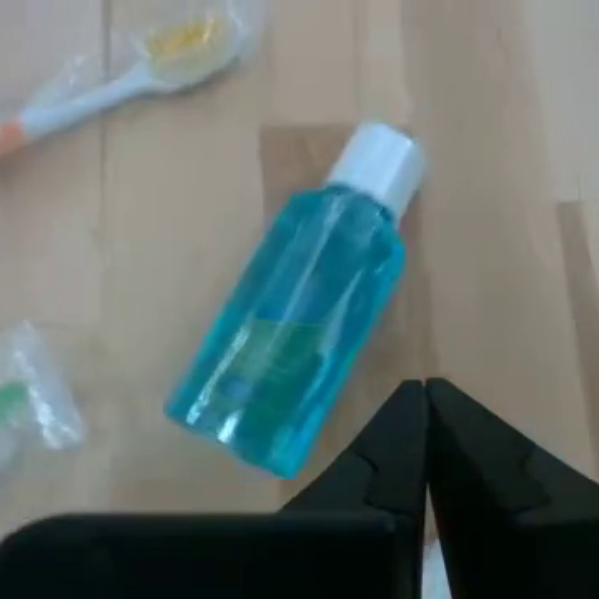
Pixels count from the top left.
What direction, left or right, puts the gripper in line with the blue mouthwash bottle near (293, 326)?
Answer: left
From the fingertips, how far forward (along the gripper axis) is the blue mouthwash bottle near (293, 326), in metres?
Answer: 0.024
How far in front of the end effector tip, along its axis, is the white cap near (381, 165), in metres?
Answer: 0.050
